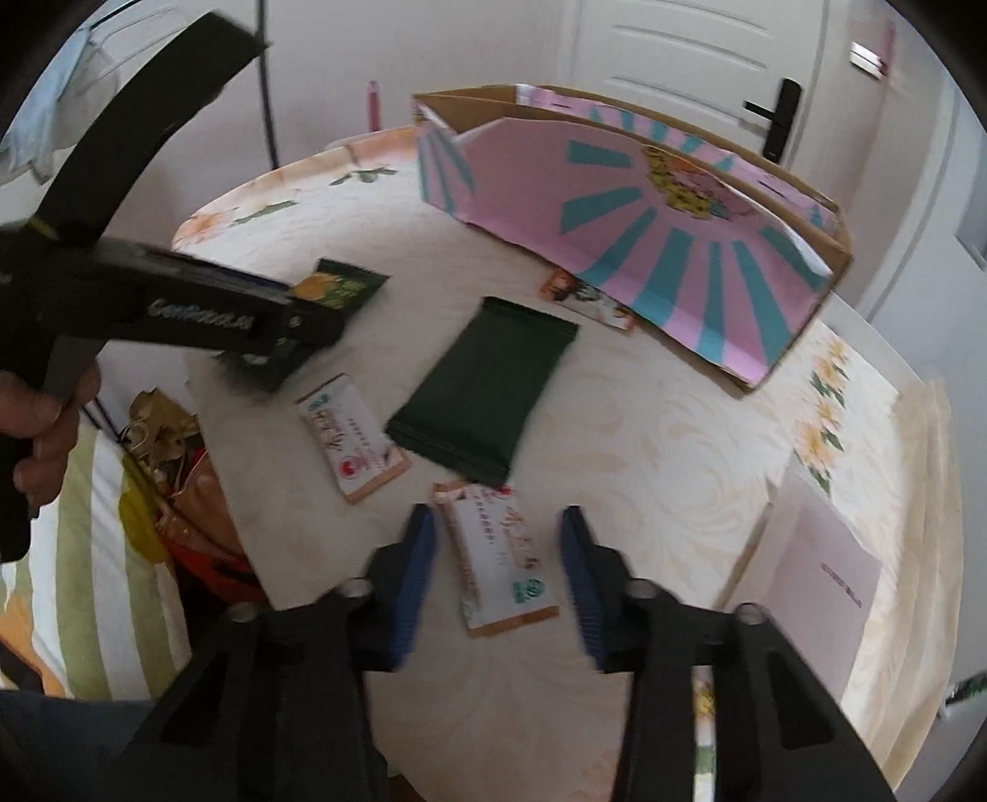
[request] So to get the white snack bar to the small colourful packet, are we moving it closer to the camera or farther from the camera?
[reply] Farther.
[request] As seen in the frame, should the small colourful packet be carried up or down to reach the white snack bar?
[reply] Down.
[request] Is the width of the white snack bar under 2 inches? Write 1 for yes and 0 for no.
[reply] 1
